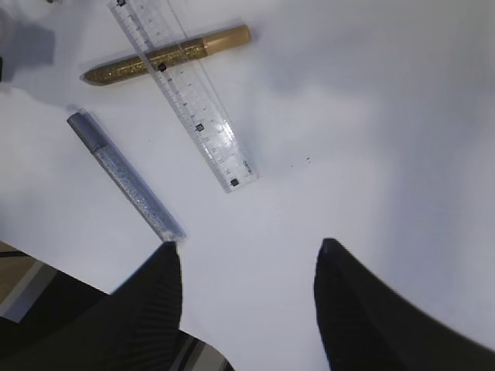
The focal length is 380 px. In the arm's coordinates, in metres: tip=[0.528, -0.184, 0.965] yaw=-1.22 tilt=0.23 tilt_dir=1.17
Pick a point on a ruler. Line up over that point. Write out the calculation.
Ruler: pixel (186, 97)
Where the gripper would land: (280, 145)
Gap right in the picture ≈ -0.071 m
Gap up in the picture ≈ 0.034 m
Picture right, in the arm's axes = (cos(yaw), sin(yaw)) = (cos(-1.22), sin(-1.22)) = (0.344, -0.939)
Picture up, in the arm's axes = (-sin(yaw), cos(yaw)) = (0.939, 0.344)
Move = gap right × picture right + gap up × picture up = -0.071 × (0.344, -0.939) + 0.034 × (0.939, 0.344) = (0.008, 0.078) m
New position = tip + move = (0.528, -0.184) + (0.008, 0.078) = (0.536, -0.106) m
Distance to move = √(0.008² + 0.078²) = 0.078 m
Lined up to begin with (within 0.02 m)? 0.078 ≥ 0.02, so no
